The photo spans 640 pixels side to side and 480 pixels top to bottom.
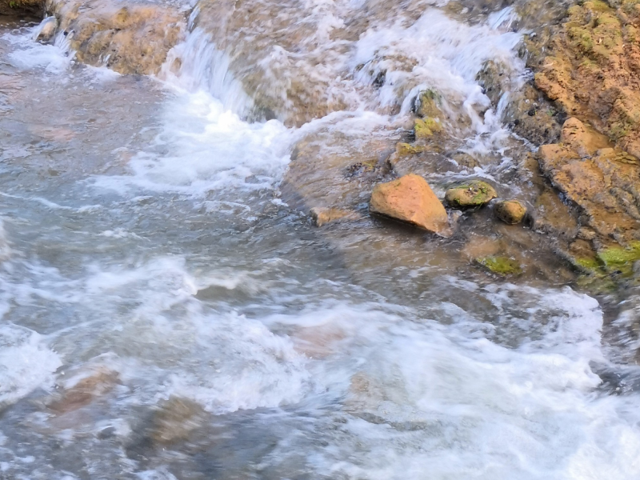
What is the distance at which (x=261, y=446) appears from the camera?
3.07 m

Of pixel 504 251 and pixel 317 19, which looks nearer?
pixel 504 251

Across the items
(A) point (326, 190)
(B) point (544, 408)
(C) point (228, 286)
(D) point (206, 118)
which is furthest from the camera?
(D) point (206, 118)

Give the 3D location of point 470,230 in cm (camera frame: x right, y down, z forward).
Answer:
(128, -8, 480)

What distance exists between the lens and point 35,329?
3.73 meters

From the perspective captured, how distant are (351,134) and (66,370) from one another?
386 cm

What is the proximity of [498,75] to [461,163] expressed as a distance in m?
1.38

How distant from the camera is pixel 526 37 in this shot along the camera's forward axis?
6.27 m

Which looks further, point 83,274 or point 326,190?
point 326,190

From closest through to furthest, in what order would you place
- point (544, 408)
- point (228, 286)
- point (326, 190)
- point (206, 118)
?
1. point (544, 408)
2. point (228, 286)
3. point (326, 190)
4. point (206, 118)

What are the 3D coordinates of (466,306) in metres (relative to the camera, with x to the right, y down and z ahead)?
(1.08, 0.48, 4.15)

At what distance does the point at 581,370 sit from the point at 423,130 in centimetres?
310

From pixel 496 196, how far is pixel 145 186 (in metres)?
3.37

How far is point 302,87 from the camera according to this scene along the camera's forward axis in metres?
6.81

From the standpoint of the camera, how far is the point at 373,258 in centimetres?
459

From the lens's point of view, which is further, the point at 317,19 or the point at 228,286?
the point at 317,19

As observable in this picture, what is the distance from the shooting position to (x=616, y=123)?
523cm

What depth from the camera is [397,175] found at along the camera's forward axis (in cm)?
543

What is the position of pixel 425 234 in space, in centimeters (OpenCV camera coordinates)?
(89, -5, 478)

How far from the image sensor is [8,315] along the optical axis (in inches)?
150

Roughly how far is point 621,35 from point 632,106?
3.13 ft

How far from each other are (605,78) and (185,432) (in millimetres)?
5038

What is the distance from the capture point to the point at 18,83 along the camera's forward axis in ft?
24.9
